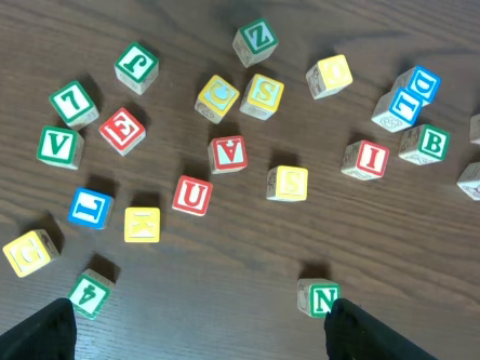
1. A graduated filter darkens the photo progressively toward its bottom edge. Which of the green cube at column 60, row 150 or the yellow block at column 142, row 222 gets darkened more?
the yellow block
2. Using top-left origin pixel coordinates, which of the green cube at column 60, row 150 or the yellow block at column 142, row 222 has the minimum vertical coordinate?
the green cube
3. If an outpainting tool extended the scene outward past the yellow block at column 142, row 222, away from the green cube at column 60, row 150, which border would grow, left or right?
right
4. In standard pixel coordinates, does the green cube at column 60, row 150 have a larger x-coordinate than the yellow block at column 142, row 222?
no
